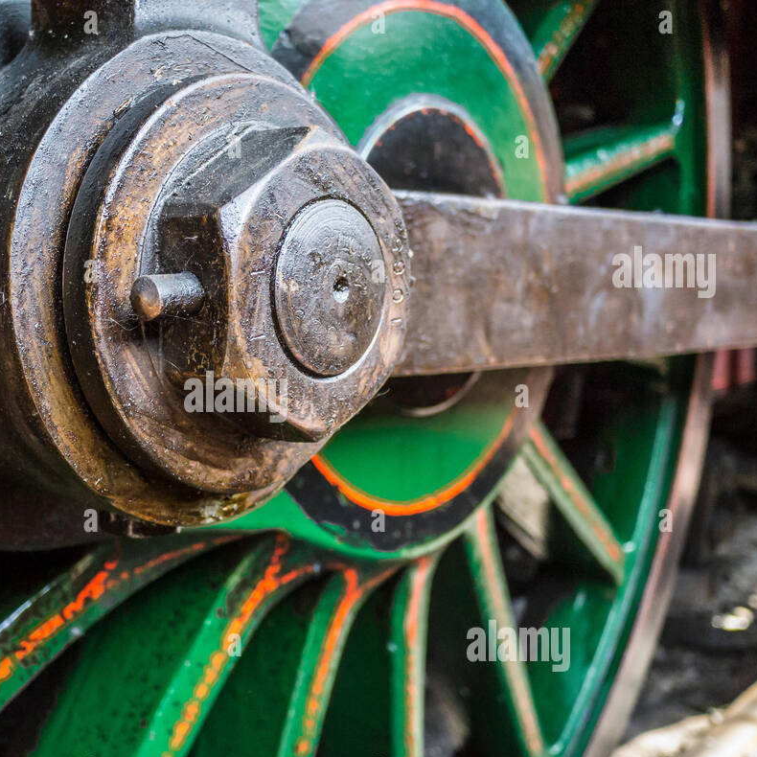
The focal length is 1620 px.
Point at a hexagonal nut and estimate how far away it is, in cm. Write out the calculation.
Pixel: (286, 280)
Edge pixels: (278, 128), (296, 440)
Span in pixels = √((296 − 278)² + (440 − 128)²) = 313 px
Actual span ≈ 11.7 cm
Depth = focal length × actual span / span in pixels = 1620 × 11.7 / 313 = 60.6 cm
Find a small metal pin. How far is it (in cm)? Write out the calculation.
Pixel: (166, 296)
Edge pixels: (132, 299), (205, 292)
Span in pixels = √((205 − 132)² + (299 − 292)²) = 73 px
Actual span ≈ 2.6 cm
Depth = focal length × actual span / span in pixels = 1620 × 2.6 / 73 = 57.7 cm
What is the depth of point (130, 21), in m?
0.630
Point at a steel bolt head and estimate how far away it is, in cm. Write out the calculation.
Pixel: (328, 287)
Edge pixels: (324, 376), (332, 197)
Span in pixels = √((332 − 324)² + (376 − 197)²) = 179 px
Actual span ≈ 6.8 cm
Depth = focal length × actual span / span in pixels = 1620 × 6.8 / 179 = 61.5 cm
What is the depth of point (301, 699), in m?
0.912
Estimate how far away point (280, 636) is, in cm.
94.2
